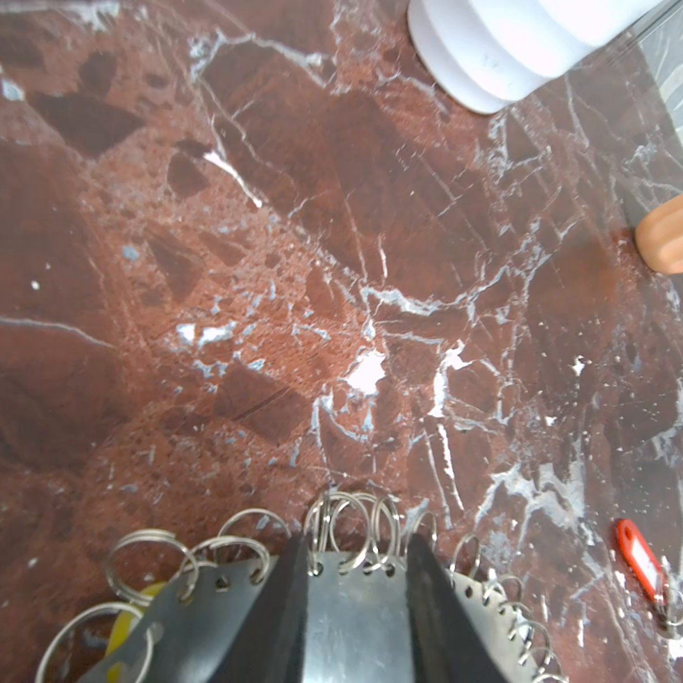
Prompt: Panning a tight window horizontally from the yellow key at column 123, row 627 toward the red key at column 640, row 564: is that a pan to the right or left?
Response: right

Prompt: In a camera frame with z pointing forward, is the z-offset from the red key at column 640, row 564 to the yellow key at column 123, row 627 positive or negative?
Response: negative

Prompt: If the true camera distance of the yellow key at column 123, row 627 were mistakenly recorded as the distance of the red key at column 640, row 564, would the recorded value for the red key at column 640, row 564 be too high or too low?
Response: too low

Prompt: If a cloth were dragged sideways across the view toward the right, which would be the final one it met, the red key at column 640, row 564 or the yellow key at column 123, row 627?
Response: the red key

